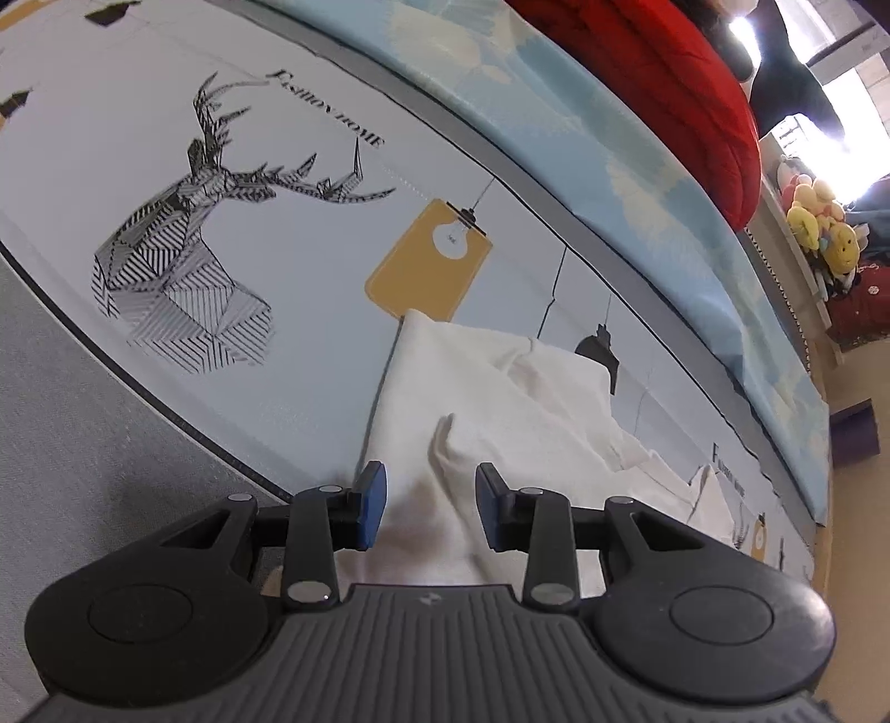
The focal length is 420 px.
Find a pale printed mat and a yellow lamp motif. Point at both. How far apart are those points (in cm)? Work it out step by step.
Pale printed mat: pixel (312, 288), depth ≈ 23.5 cm
Yellow lamp motif: pixel (429, 258), depth ≈ 28.5 cm
Offset in the image plane ≈ 7.5 cm
Depth offset = 28.5 − 23.5 = 5.0 cm
Straight-line distance = √(offset in the image plane² + depth offset²) = √(7.5² + 5.0²) = 9.0 cm
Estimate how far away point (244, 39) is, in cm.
26.7
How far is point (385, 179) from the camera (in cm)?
28.9
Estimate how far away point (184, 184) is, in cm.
21.0
